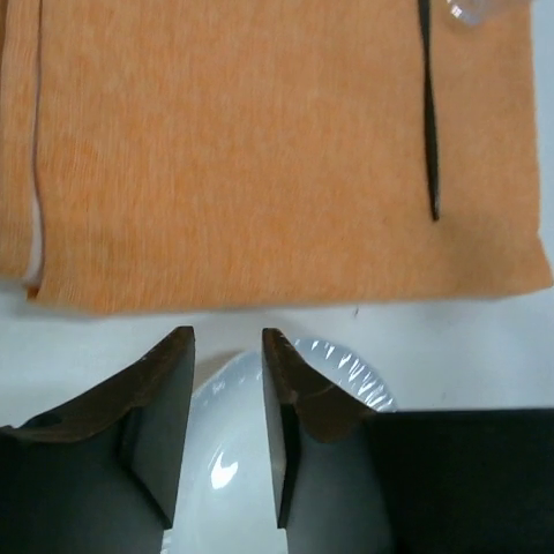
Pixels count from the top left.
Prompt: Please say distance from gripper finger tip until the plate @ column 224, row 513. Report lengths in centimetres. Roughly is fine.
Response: approx 15 centimetres

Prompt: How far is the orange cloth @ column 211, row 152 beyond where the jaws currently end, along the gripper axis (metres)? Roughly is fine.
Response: Around 0.14 metres to go.

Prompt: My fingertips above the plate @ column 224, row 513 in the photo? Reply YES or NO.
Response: YES.

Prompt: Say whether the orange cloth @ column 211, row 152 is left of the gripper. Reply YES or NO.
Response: YES

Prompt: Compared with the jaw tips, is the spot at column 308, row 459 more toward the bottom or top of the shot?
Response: The spot at column 308, row 459 is nearer the bottom of the shot than the jaw tips.

